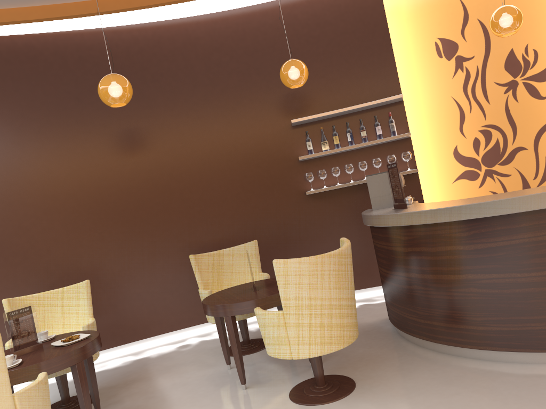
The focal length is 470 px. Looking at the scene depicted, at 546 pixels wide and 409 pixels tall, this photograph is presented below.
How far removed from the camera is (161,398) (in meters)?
3.83

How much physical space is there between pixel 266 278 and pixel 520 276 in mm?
2311

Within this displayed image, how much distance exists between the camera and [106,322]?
5433mm

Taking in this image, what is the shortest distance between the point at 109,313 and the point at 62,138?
2082 millimetres

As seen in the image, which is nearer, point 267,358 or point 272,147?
point 267,358

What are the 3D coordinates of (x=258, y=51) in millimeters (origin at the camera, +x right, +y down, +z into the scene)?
(-181, -1889, 5828)

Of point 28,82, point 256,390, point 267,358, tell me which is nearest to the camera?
point 256,390

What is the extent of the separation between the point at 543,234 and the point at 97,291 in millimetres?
4522

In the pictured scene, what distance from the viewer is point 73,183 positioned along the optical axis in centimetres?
541

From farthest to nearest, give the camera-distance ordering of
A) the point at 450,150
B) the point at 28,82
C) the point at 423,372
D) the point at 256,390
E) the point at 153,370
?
the point at 450,150 > the point at 28,82 > the point at 153,370 > the point at 256,390 > the point at 423,372

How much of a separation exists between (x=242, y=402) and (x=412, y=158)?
11.5 feet

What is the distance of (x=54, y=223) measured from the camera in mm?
5327

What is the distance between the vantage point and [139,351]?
5.41 meters

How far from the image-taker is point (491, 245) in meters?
3.10

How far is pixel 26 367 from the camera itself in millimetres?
2945

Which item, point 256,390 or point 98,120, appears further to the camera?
point 98,120

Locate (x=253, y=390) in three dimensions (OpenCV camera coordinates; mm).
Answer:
(-148, 1414, 3588)

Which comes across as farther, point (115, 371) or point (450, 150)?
point (450, 150)

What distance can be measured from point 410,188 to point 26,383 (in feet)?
15.8

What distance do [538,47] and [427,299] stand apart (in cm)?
387

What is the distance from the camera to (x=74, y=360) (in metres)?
3.13

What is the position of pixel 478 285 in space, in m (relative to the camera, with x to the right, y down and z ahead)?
(1.39, 0.55, 3.19)

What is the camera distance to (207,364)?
14.6ft
